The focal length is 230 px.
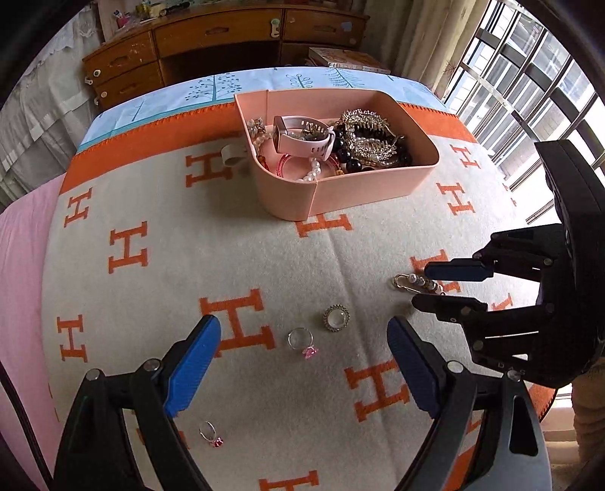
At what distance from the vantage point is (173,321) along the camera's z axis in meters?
0.148

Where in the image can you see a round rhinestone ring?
(336,318)

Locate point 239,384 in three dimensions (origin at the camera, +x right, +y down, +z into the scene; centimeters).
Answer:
(-4.2, 8.8, 13.9)

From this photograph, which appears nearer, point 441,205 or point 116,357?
point 116,357

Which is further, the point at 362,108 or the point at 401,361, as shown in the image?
the point at 362,108

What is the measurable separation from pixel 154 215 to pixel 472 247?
318mm

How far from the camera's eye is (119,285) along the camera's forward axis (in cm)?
15.1

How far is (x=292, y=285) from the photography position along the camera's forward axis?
0.553 feet

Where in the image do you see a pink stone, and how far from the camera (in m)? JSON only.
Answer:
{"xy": [301, 341], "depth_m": 0.155}

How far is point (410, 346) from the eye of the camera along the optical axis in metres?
0.086

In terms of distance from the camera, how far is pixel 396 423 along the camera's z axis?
0.442 feet

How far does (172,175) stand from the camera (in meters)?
0.194

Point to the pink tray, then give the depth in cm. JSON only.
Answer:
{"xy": [340, 181], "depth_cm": 15.4}

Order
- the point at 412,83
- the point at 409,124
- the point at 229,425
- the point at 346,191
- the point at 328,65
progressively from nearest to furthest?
the point at 229,425
the point at 346,191
the point at 409,124
the point at 412,83
the point at 328,65

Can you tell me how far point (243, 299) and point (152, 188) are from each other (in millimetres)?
144

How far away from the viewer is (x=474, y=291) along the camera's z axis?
183mm

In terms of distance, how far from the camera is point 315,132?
204 mm

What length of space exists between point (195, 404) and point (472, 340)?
0.189m

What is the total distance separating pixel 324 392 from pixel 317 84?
383 mm

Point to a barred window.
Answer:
(529,76)

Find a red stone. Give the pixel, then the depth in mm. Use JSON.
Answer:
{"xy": [210, 434], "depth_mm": 121}

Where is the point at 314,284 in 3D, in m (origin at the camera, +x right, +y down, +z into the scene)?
(0.010, 0.021, 0.170)

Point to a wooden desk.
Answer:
(212,34)
